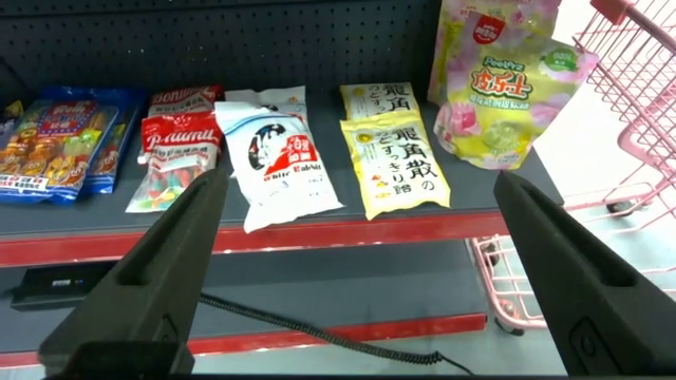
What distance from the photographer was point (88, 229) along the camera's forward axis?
1.487 ft

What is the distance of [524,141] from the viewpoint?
48.7 cm

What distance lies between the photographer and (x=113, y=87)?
593 mm

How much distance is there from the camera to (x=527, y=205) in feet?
0.352

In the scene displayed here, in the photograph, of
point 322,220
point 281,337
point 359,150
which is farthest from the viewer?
point 281,337

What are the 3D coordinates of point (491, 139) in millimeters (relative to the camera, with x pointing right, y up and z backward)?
(222, 81, -491)

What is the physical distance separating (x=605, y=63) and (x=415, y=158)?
30.3 centimetres

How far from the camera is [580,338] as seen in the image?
0.083 m

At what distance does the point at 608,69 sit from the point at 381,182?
343 millimetres

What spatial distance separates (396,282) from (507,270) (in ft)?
0.990

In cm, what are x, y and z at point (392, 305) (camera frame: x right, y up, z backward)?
(12.3, -23.7, -75.4)

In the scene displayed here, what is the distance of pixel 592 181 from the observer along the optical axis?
1056 mm

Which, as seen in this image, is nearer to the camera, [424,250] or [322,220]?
[322,220]

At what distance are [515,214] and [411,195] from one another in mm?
354

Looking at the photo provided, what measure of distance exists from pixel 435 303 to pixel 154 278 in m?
0.755

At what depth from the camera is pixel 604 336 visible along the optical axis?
0.246 feet

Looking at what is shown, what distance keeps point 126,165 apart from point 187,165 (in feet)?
0.390

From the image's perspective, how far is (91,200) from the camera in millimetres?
481

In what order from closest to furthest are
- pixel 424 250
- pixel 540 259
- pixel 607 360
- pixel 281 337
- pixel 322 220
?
1. pixel 607 360
2. pixel 540 259
3. pixel 322 220
4. pixel 281 337
5. pixel 424 250

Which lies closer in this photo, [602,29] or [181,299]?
[181,299]

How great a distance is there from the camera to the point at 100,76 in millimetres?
576

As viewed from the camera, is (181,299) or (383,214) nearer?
(181,299)

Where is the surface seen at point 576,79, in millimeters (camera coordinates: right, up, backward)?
(282, 138, -403)
